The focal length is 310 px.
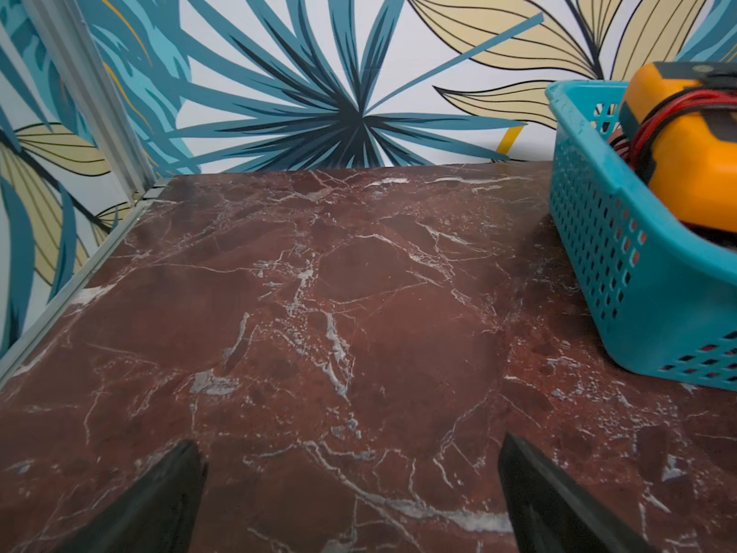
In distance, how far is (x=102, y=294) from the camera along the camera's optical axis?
250 millimetres

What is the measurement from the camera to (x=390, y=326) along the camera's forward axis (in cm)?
23.2

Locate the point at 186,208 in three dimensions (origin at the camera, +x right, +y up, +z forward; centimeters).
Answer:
(-21.0, 7.3, 34.4)

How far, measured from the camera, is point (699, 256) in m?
0.12

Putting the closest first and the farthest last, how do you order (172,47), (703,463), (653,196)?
1. (653,196)
2. (703,463)
3. (172,47)

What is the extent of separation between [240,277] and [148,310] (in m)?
0.07

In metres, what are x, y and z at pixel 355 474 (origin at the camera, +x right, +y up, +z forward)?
(-0.007, -0.098, 0.164)

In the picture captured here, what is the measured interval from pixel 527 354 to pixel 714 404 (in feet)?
0.34

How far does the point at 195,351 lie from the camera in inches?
8.40

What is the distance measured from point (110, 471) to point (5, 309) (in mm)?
229

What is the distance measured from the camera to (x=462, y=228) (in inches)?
12.54

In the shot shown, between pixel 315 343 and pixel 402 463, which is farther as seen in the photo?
pixel 315 343

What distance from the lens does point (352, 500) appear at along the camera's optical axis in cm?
15.6

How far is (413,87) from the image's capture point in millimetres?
390

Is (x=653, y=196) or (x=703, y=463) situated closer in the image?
(x=653, y=196)

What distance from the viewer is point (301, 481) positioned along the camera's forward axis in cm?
16.0

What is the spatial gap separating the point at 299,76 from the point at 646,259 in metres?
0.38

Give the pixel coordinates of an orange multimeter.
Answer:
(719,158)
